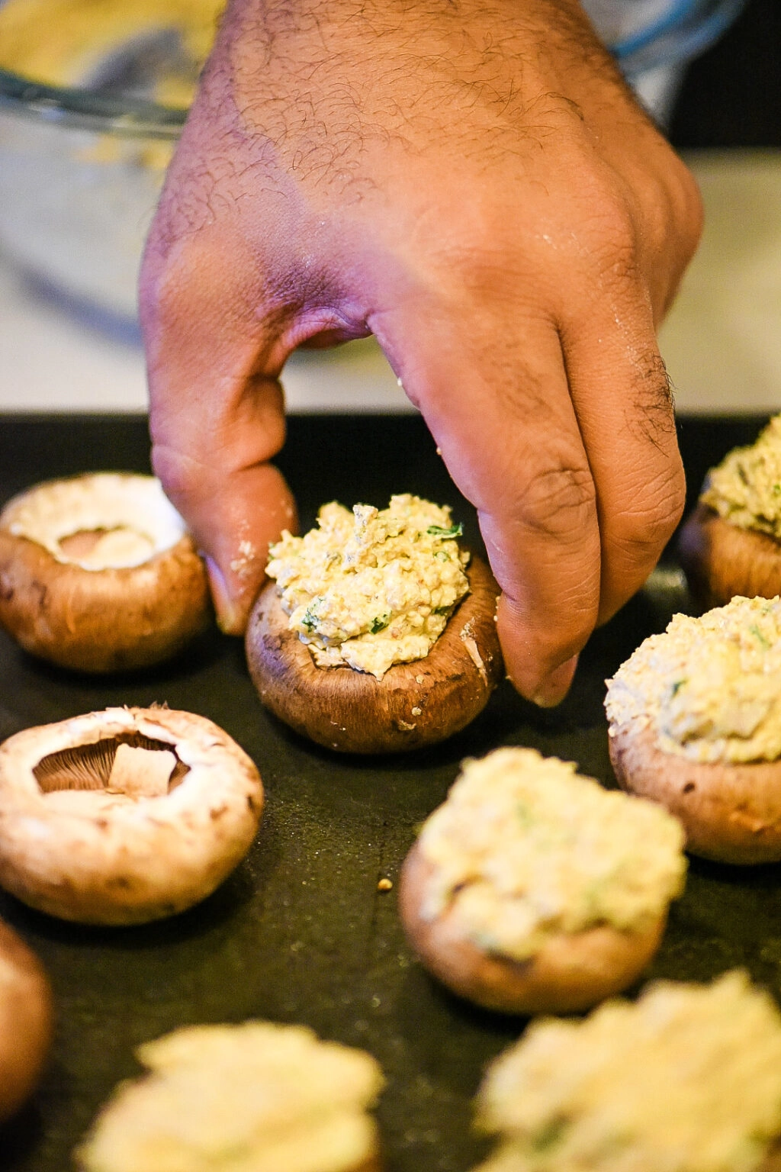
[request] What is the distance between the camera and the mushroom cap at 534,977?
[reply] 11.7 inches.
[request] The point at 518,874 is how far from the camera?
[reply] 11.7 inches.
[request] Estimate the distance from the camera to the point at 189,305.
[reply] 14.8 inches.
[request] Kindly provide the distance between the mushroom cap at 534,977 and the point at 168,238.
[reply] 7.3 inches.
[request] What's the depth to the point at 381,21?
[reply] 14.7 inches.
